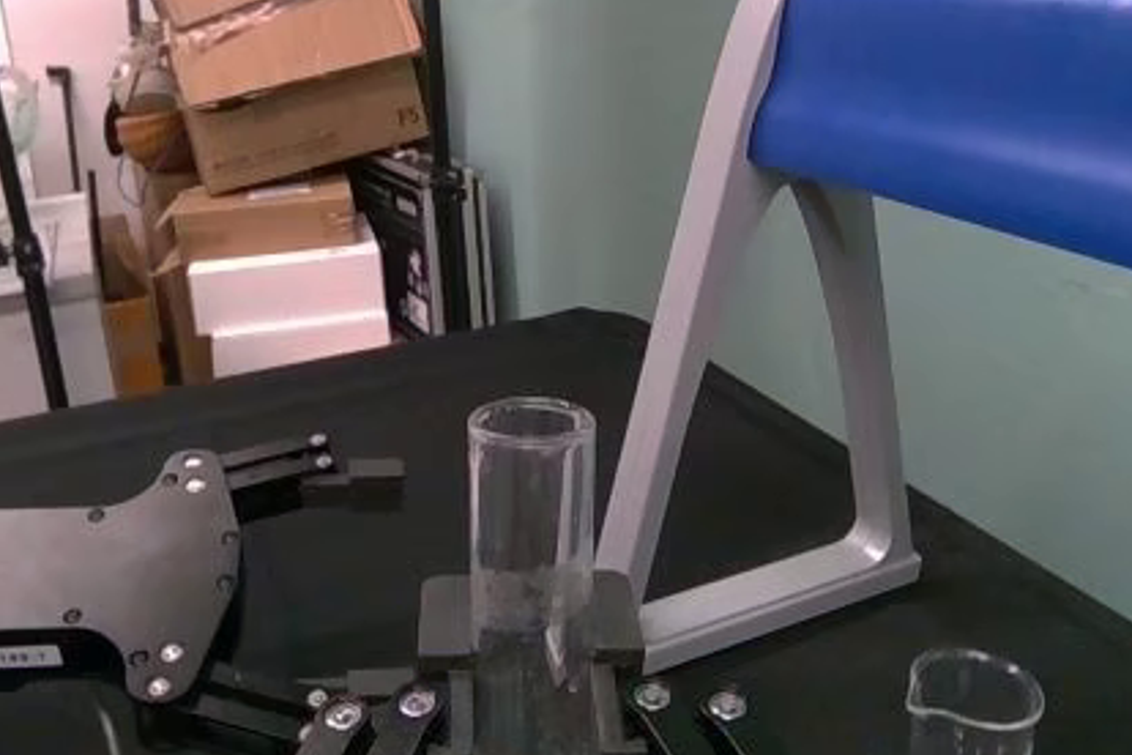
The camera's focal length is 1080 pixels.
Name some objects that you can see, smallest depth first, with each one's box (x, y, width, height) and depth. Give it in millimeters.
white box: [186, 219, 200, 115]; 1739 mm
white box: [211, 309, 180, 69]; 1743 mm
cardboard box: [170, 175, 188, 88]; 1770 mm
cardboard box: [186, 60, 241, 134]; 1837 mm
cardboard box: [96, 216, 68, 183]; 2170 mm

